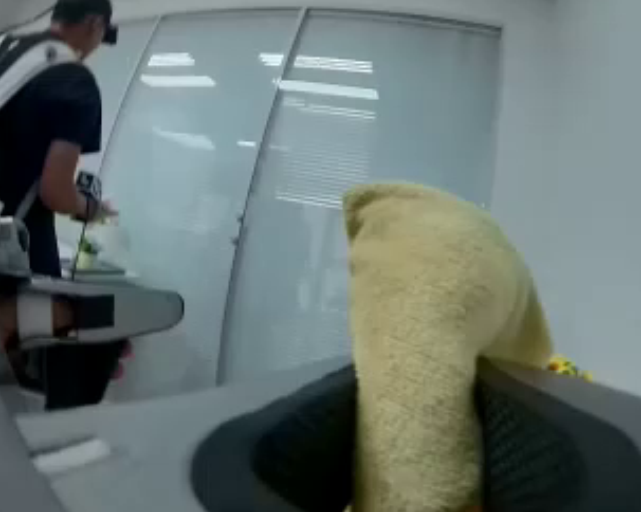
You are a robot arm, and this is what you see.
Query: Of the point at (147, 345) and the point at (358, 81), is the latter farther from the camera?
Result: no
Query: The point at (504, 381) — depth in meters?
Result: roughly 0.08 m
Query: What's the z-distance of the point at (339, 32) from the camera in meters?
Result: roughly 1.42 m
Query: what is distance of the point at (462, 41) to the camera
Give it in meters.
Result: roughly 1.24 m
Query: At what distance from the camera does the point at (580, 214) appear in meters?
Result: roughly 0.80 m
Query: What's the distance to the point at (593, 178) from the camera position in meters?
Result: roughly 0.73 m
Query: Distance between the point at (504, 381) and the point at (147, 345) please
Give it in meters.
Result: roughly 1.85 m
